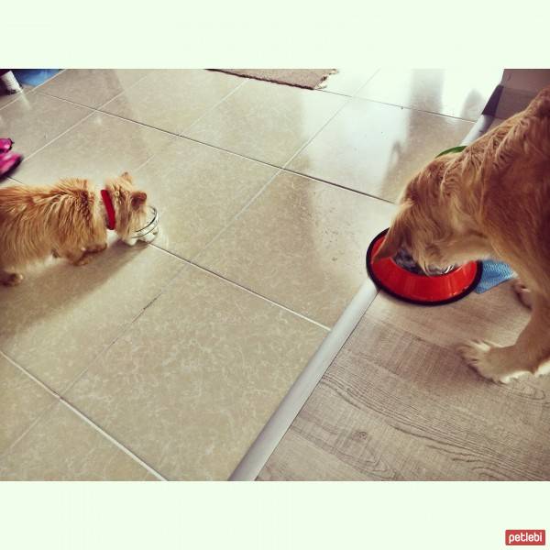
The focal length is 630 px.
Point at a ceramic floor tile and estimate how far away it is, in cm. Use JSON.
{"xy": [196, 376], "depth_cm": 135.5}
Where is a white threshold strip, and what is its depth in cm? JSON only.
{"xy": [317, 365], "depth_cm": 133.7}
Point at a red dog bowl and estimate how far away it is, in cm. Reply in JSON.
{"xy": [421, 282], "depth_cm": 138.7}
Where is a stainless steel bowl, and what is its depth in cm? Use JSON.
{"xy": [149, 224], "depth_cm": 159.2}
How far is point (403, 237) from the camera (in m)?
1.229
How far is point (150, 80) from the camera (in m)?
2.172
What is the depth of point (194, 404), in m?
1.317
